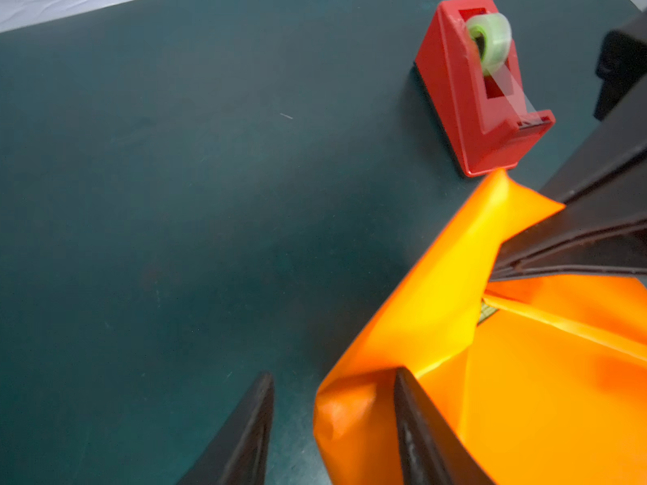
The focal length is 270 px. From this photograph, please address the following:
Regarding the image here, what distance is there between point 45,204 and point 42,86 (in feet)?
0.40

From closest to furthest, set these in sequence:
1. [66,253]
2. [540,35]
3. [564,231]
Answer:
[564,231] → [66,253] → [540,35]

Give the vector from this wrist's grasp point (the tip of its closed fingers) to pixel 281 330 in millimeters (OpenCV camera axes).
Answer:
(-35, 17, 124)

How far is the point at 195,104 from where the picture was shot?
0.27 metres

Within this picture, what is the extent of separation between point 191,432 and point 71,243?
0.17m

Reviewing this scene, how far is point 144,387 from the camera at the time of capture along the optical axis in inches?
7.96

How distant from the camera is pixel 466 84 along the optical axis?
242mm

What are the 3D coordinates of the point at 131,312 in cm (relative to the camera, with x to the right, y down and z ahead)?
(-14.7, 5.0, 21.5)

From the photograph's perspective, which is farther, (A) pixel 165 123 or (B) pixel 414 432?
(A) pixel 165 123

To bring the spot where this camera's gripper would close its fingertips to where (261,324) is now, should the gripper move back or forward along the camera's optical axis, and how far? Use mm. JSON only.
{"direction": "forward", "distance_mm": 124}

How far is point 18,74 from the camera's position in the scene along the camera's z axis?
268 mm

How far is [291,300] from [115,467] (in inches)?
5.99

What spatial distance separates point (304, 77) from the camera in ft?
0.96

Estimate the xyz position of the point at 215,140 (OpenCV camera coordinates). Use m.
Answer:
(-0.103, -0.092, 0.262)

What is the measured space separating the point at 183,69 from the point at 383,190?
239mm

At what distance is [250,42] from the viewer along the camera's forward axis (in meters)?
0.30

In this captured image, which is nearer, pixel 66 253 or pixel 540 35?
pixel 66 253

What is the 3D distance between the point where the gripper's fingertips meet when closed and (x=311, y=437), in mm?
134

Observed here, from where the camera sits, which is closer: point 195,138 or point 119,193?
point 119,193

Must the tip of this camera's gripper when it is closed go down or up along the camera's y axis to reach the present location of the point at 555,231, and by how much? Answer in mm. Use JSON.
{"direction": "up", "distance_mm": 52}

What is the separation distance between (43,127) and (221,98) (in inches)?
6.27

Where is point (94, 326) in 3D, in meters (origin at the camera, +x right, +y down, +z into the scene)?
(-0.172, 0.059, 0.211)

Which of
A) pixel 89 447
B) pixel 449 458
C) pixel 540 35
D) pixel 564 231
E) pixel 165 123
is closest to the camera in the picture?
pixel 449 458

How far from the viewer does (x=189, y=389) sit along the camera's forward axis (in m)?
0.20

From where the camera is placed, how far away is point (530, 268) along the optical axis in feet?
0.32

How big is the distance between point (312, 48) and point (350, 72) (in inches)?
2.02

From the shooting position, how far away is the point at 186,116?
10.55 inches
